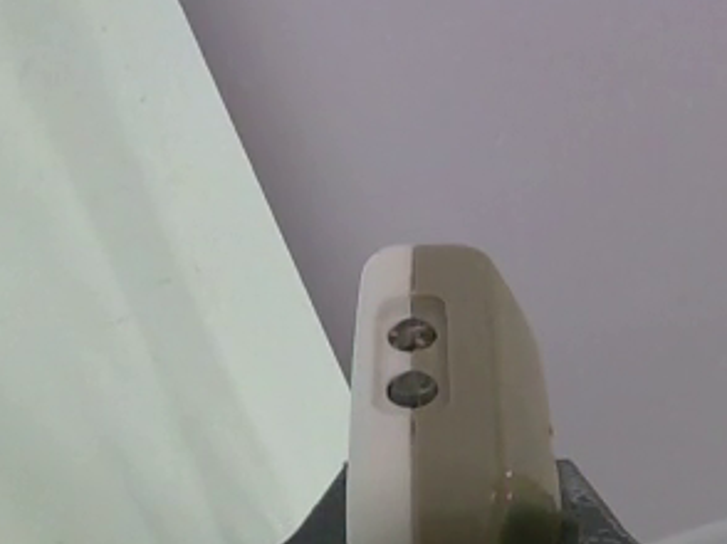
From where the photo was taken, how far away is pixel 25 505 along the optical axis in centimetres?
40.9

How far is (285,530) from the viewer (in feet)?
1.966

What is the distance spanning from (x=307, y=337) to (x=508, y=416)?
0.653 meters

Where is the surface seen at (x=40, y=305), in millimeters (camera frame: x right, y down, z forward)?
(-149, 16, 470)

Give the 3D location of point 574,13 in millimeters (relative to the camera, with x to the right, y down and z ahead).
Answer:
(166, -202, 756)

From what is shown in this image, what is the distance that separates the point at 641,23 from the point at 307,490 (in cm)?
43.4

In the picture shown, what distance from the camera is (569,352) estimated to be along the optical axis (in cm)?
80.0

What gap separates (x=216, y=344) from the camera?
24.09 inches

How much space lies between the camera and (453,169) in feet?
2.632

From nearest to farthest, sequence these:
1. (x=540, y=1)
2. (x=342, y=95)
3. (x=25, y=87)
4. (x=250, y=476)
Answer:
(x=25, y=87) → (x=250, y=476) → (x=540, y=1) → (x=342, y=95)

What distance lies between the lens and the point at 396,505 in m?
0.089

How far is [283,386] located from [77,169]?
210 millimetres

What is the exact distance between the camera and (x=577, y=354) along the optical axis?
79.9 centimetres

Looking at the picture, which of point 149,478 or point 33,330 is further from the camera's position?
point 149,478

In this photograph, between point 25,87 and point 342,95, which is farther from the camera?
point 342,95

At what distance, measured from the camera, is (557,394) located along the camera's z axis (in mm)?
809

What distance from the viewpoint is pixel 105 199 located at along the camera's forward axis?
22.06 inches

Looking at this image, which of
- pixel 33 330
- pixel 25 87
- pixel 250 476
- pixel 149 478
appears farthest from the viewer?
pixel 250 476

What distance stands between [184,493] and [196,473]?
21 mm

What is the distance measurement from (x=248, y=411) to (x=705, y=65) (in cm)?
43.4

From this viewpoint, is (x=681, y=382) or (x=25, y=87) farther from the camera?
(x=681, y=382)

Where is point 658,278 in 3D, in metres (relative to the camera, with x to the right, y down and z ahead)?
(0.242, 0.005, 0.770)

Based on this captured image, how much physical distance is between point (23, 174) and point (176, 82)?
22.9 cm
